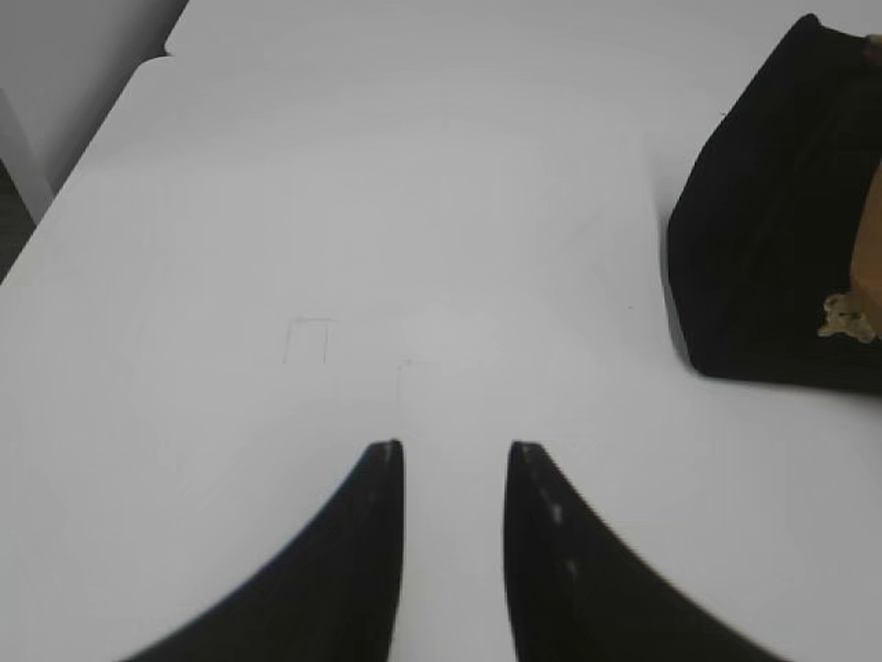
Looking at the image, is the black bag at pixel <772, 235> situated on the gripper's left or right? Right
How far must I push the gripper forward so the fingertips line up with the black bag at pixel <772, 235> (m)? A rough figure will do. 0.24 m
